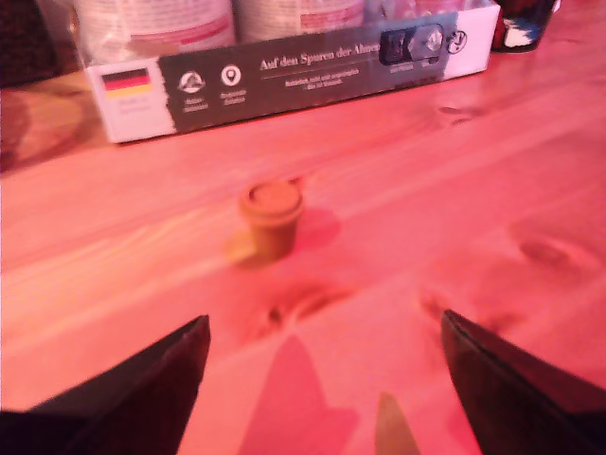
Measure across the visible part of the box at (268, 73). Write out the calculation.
True span ≈ 30.0 cm
Endpoints: (98, 105), (493, 32)
Span in the image = √((493 - 98)² + (105 - 32)²) = 402 px
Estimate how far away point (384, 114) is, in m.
0.32
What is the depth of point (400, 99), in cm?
33.5
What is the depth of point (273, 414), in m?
0.15
